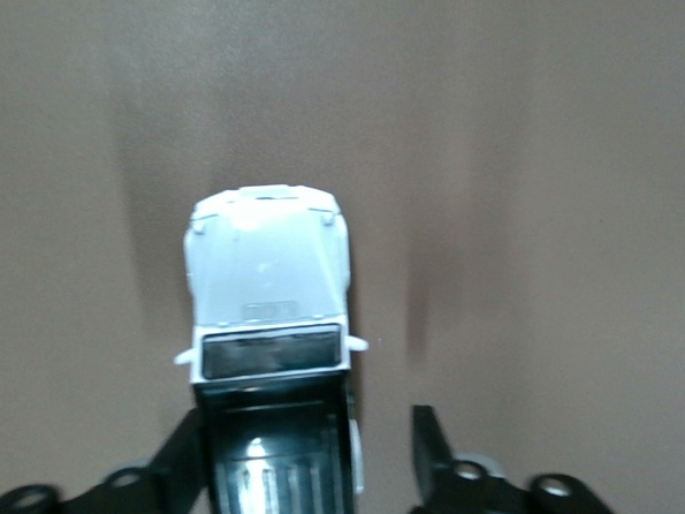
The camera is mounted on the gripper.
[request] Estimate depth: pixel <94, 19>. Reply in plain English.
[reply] In this image, the depth of pixel <94, 19> is roughly 0.149 m.
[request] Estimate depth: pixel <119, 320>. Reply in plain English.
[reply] In this image, the depth of pixel <119, 320> is roughly 0.166 m.
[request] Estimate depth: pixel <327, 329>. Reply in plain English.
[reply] In this image, the depth of pixel <327, 329> is roughly 0.139 m.
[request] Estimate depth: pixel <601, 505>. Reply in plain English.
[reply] In this image, the depth of pixel <601, 505> is roughly 0.096 m.
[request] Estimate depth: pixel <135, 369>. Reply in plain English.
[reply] In this image, the depth of pixel <135, 369> is roughly 0.170 m.
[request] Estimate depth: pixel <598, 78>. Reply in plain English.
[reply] In this image, the depth of pixel <598, 78> is roughly 0.168 m.
